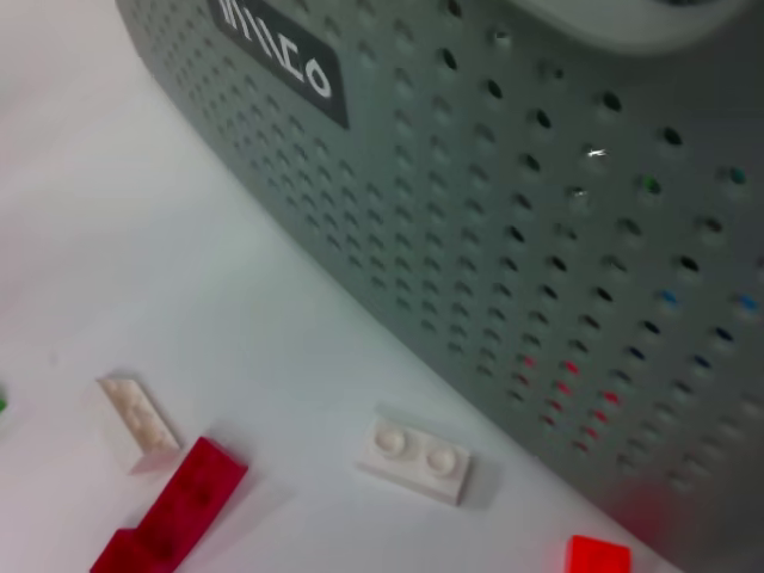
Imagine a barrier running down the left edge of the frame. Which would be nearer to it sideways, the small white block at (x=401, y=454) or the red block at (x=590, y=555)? the small white block
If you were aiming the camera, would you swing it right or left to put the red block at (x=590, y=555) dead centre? right
